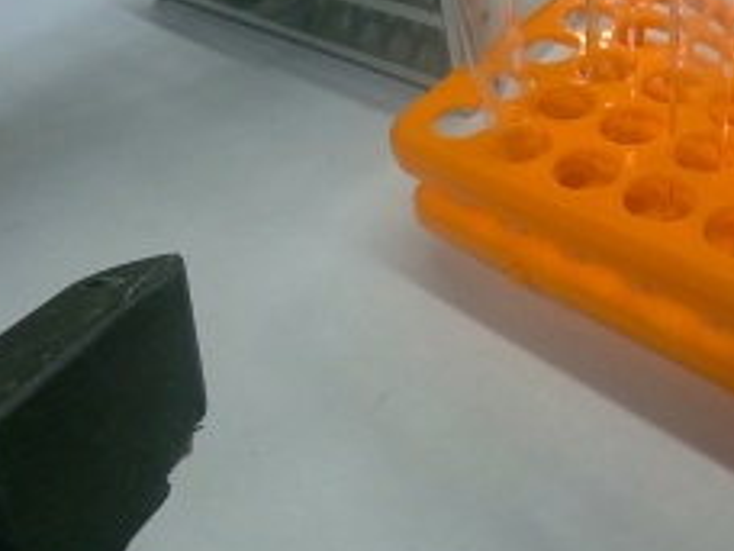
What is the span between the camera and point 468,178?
0.642ft

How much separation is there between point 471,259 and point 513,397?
5.8 centimetres

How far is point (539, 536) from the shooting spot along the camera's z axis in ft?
0.548

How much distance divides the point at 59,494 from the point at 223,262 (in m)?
0.198

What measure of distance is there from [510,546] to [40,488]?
128 mm

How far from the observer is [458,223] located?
216 mm

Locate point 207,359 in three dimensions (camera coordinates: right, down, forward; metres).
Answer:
(-0.049, 0.027, 0.234)

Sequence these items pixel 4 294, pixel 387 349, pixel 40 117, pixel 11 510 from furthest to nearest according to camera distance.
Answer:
1. pixel 40 117
2. pixel 4 294
3. pixel 387 349
4. pixel 11 510

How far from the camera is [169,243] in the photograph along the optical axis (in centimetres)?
27.9

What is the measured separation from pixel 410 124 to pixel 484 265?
5.4 cm

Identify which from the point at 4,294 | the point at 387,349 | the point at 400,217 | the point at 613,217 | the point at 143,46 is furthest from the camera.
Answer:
the point at 143,46

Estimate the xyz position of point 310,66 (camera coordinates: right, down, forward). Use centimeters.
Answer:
(-2.6, -10.1, 34.9)

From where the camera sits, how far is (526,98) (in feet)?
0.680

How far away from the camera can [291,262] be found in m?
0.257

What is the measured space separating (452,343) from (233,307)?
7.8 cm

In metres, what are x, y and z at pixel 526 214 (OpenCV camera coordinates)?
(0.043, -0.016, 0.185)

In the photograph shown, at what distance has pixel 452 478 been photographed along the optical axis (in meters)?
0.184

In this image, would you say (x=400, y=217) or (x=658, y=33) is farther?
(x=400, y=217)

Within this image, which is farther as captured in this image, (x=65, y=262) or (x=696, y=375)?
(x=65, y=262)

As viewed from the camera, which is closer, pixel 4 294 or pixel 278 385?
pixel 278 385

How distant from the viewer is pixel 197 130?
13.00 inches

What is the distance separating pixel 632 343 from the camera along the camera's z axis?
0.649 feet

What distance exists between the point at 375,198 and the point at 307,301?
5.3 cm
